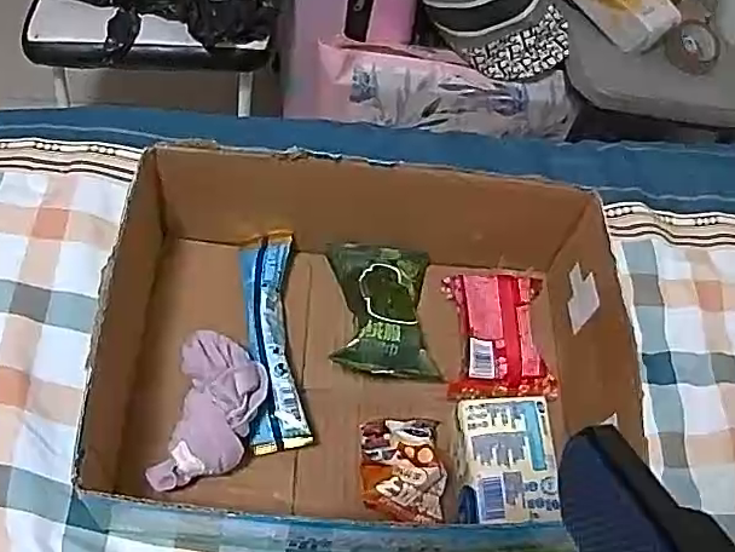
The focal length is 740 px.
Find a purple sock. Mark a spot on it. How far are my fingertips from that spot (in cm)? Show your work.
Where the fingertips would meet: at (264, 406), depth ~ 13.1 cm
Purple sock: at (214, 403), depth ~ 45.8 cm
Ahead = object depth - fingertip depth = 45.8 - 13.1 = 32.7 cm
Right of the fingertips ~ -3.2 cm
Down from the fingertips ~ 8.5 cm
Distance = sqrt(ahead**2 + right**2 + down**2) = sqrt(32.7**2 + (-3.2)**2 + 8.5**2) = 33.9 cm
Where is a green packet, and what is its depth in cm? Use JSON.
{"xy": [383, 325], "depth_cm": 49.4}
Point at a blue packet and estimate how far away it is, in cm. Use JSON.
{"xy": [275, 343], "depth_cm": 50.5}
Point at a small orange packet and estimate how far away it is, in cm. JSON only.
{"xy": [401, 470], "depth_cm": 43.0}
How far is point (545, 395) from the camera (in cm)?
50.2
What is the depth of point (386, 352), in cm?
49.1
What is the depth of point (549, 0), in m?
1.240
